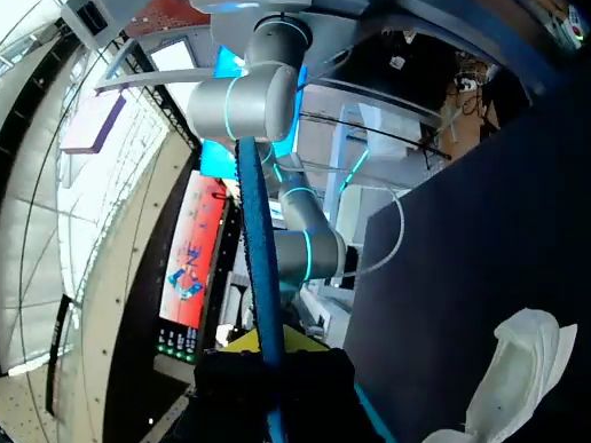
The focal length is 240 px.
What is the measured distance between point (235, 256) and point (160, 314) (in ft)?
9.793

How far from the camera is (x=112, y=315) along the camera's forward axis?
171.17 inches

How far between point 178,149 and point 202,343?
565.7cm

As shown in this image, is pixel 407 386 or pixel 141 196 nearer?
pixel 407 386

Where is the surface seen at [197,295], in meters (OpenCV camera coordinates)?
(-2.833, 2.158, 6.405)

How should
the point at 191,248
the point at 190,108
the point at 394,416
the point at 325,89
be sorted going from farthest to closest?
1. the point at 191,248
2. the point at 325,89
3. the point at 394,416
4. the point at 190,108

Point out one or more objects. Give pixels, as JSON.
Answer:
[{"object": "shoe", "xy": [510, 377]}, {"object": "insole", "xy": [261, 274]}]

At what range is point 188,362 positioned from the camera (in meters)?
5.785

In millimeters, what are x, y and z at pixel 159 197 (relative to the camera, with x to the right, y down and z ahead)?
(-3484, -659, 5544)

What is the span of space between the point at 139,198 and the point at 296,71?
5.986 meters

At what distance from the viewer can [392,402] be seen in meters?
0.440

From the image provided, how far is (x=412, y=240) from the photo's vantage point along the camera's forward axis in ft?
1.998

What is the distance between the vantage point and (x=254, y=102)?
33.7 centimetres

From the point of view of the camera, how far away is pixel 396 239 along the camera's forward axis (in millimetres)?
715

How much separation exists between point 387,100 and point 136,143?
513.3cm

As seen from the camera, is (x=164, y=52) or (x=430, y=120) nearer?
(x=430, y=120)

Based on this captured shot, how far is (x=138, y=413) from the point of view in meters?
4.094

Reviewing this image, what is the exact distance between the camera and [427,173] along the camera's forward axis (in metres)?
1.893
